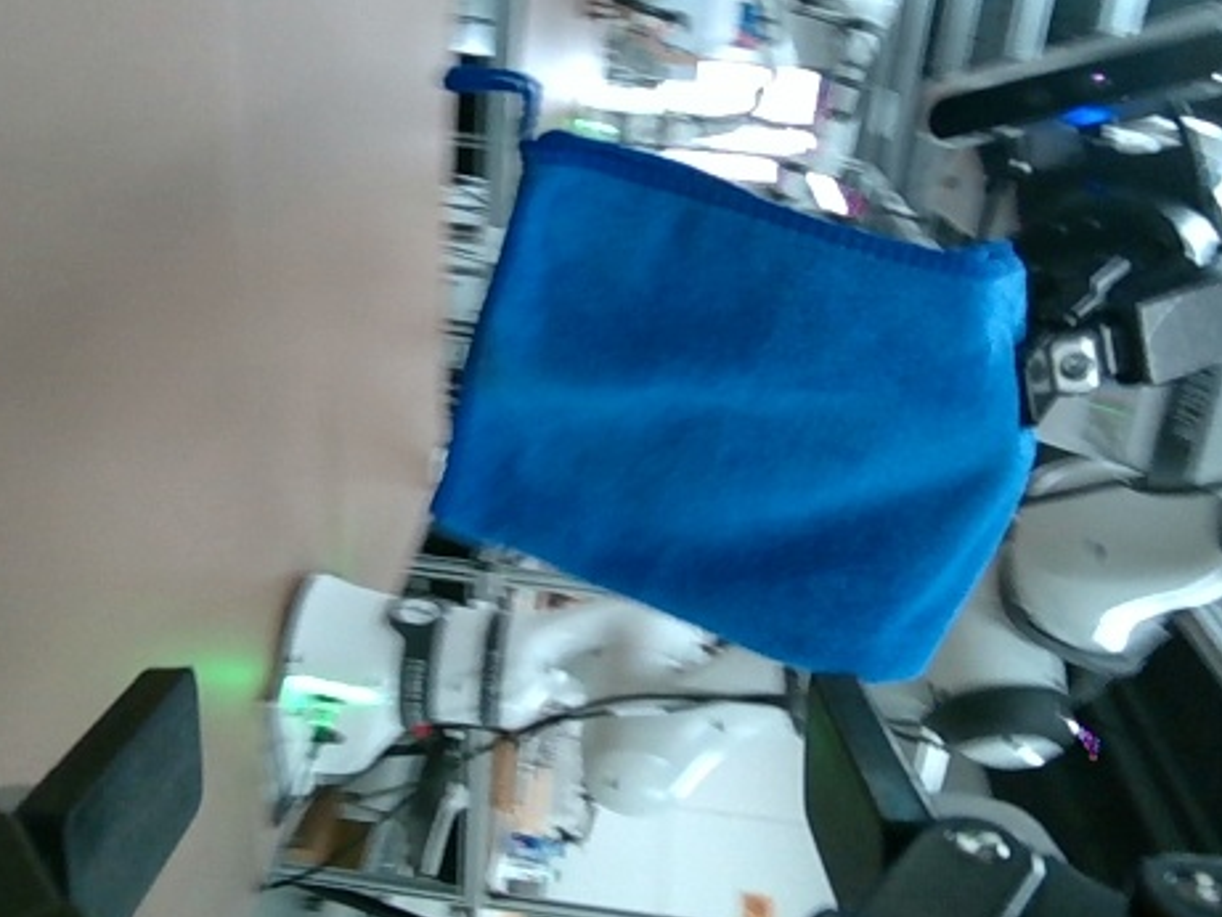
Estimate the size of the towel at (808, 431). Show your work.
Actual size ≈ 14.2 cm
Opposite edges: (473, 346), (1020, 486)
Size in pixels = √((1020 − 473)² + (486 − 346)²) = 565 px
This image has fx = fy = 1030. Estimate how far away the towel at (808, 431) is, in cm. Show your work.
Distance from the camera = focal length × actual size ÷ size in pixels = 1030 × 14.2 ÷ 565 = 25.9 cm
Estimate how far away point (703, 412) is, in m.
0.26
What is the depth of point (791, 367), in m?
0.26
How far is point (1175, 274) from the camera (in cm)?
30.2
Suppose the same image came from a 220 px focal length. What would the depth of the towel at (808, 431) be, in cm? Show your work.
Distance from the camera = focal length × actual size ÷ size in pixels = 220 × 14.2 ÷ 565 = 5.5 cm
